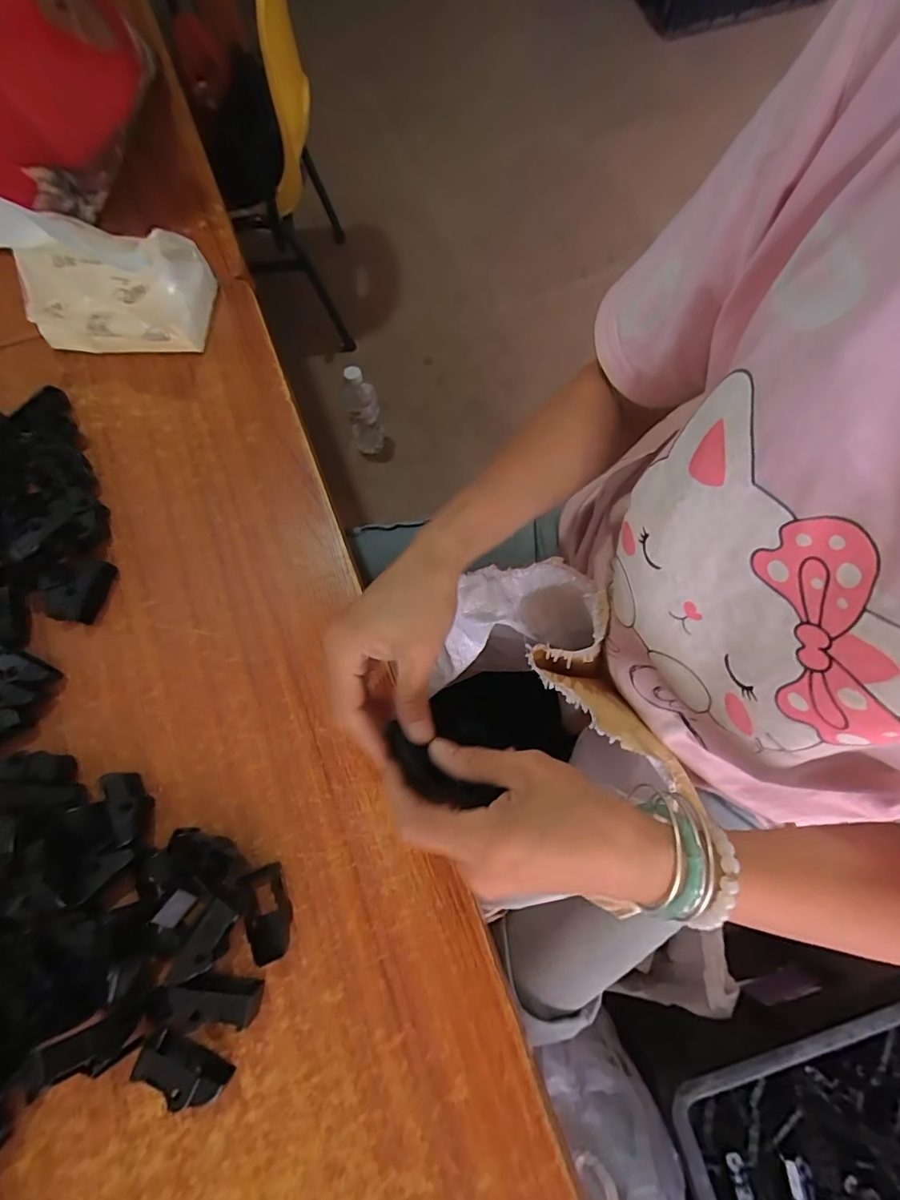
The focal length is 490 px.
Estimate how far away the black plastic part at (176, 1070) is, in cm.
27.2
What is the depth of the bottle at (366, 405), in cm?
99.9
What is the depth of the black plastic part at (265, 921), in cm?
29.6
